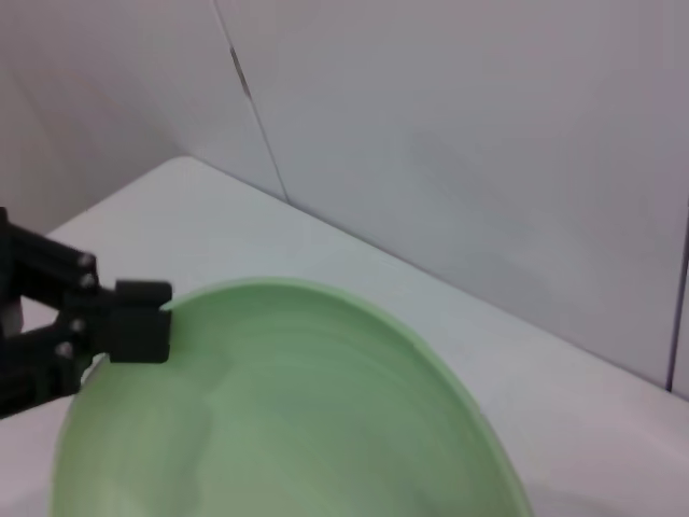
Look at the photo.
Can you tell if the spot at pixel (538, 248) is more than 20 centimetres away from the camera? yes
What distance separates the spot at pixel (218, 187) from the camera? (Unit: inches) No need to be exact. 29 inches
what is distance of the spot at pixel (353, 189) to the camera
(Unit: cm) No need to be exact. 55 centimetres
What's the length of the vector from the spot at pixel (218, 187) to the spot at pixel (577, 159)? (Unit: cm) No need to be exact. 46 centimetres
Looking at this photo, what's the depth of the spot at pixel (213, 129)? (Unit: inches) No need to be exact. 27 inches
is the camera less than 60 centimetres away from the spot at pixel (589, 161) yes
